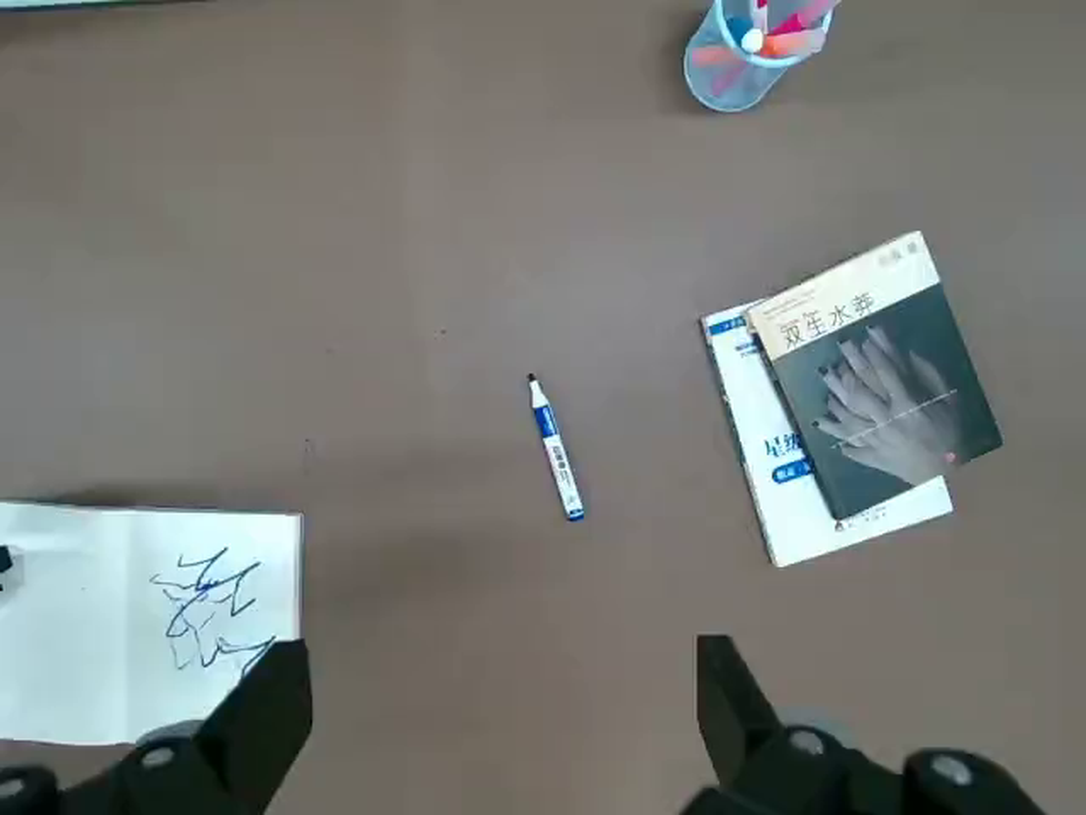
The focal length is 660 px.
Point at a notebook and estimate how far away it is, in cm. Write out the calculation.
Location: (866, 347)
Edge pixels: (831, 268), (922, 480)
Apparent span = sqrt((922 - 831)^2 + (480 - 268)^2) = 231 px
Real span: about 20.8 cm
Distance from the camera = focal length * real span / apparent span = 660 * 20.8 / 231 = 59.4 cm
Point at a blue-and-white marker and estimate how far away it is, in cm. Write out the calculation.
Location: (540, 406)
Edge pixels: (531, 373), (577, 519)
Apparent span = sqrt((577 - 531)^2 + (519 - 373)^2) = 153 px
Real span: about 13.6 cm
Distance from the camera = focal length * real span / apparent span = 660 * 13.6 / 153 = 58.7 cm
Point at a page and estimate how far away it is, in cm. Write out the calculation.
Location: (212, 590)
Edge pixels: (127, 623), (298, 626)
Apparent span = sqrt((298 - 127)^2 + (626 - 623)^2) = 171 px
Real span: about 15.0 cm
Distance from the camera = focal length * real span / apparent span = 660 * 15.0 / 171 = 57.9 cm
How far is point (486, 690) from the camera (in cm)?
60.3
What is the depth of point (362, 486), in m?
0.590
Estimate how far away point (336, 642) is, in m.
0.597
